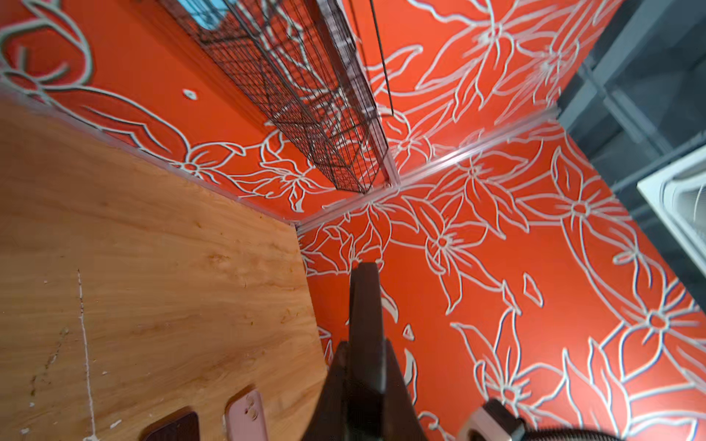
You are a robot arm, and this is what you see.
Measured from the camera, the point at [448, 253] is 779 millimeters away.
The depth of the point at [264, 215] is 722 millimeters.
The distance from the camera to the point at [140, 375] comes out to 308 millimeters.
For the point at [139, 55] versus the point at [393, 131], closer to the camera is the point at [139, 55].
